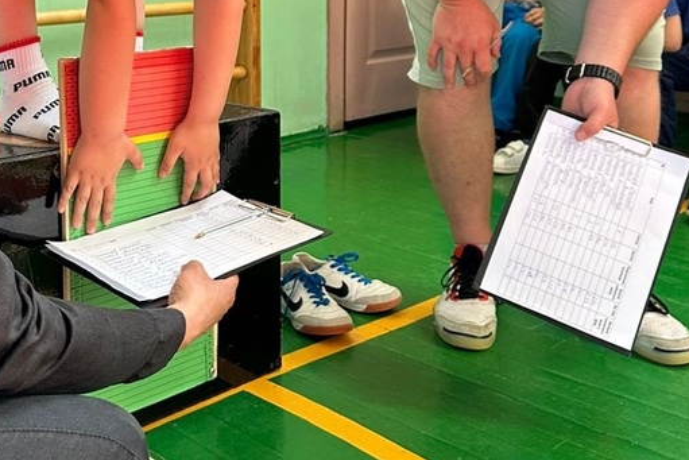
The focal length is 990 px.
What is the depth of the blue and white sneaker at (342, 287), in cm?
187.0
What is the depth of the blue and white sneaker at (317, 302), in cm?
177.0
